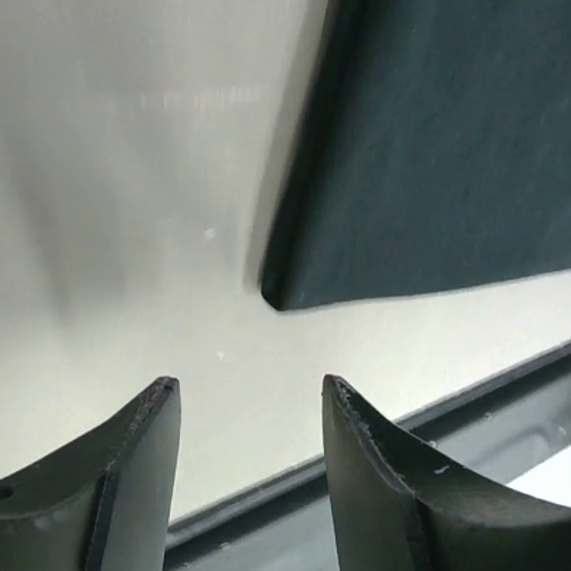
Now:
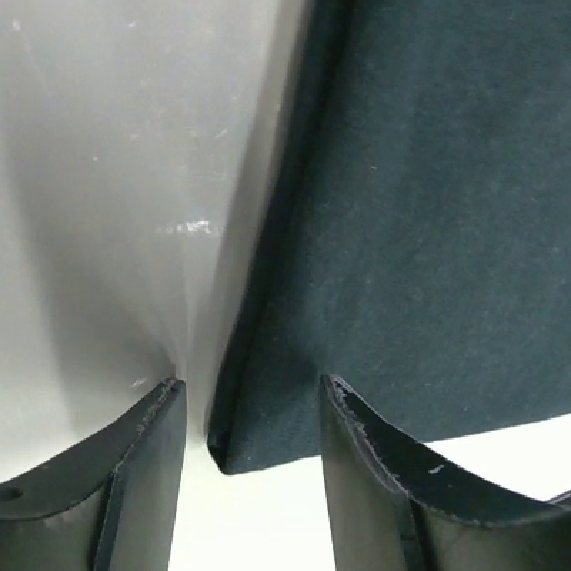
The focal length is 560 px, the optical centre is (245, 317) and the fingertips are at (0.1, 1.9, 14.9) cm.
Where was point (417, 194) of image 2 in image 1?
[437, 61]
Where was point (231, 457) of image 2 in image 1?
[285, 294]
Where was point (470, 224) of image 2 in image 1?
[477, 94]
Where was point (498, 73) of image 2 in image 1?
out of view
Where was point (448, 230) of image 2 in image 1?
[459, 99]
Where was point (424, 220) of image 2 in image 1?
[442, 86]
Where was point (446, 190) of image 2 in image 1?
[460, 61]
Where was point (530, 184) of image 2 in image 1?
[526, 55]
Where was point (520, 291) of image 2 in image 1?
[513, 157]
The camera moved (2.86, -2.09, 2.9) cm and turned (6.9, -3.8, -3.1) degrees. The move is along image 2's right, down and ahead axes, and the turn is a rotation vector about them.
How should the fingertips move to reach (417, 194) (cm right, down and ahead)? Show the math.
In image 1: (437, 61)
Lens distortion: small
Corrected for the turn = (437, 61) rotated by (-6.9, 3.8, 3.1) degrees = (481, 145)
Parallax in x = 481 - 417 = 64 px
Pixels from centre = 481 - 245 = 236 px
Depth = (focal length · move right - pixels from centre · move ahead) / parallax = (560 · 2.86 - 236 · 2.9) / 64 = (1601.6 - 684.4) / 64 = 917.2 / 64 = 14.3 cm
Right of the camera = (x - centre x) · depth / focal length = (417 - 245) · 14.3 / 560 = 4.4 cm
Down from the camera = (y - centre y) · depth / focal length = (194 - 317) · 14.3 / 560 = -3.1 cm
From the fingertips = (right, down, depth) - fingertips = (4.4, -3.1, 14.3) - (0.1, 1.9, 14.9) = (4.3, -5.0, -0.6) cm
Between the fingers? no
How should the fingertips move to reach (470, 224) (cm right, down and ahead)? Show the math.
In image 1: (477, 94)
Lens distortion: small
Corrected for the turn = (477, 94) rotated by (-6.9, 3.8, 3.1) degrees = (522, 177)
Parallax in x = 522 - 470 = 52 px
Pixels from centre = 522 - 245 = 277 px
Depth = (focal length · move right - pixels from centre · move ahead) / parallax = (560 · 2.86 - 277 · 2.9) / 52 = (1601.6 - 803.3) / 52 = 798.3 / 52 = 15.4 cm
Right of the camera = (x - centre x) · depth / focal length = (470 - 245) · 15.4 / 560 = 6.2 cm
Down from the camera = (y - centre y) · depth / focal length = (224 - 317) · 15.4 / 560 = -2.6 cm
From the fingertips = (right, down, depth) - fingertips = (6.2, -2.6, 15.4) - (0.1, 1.9, 14.9) = (6.1, -4.5, 0.5) cm
Between the fingers? no
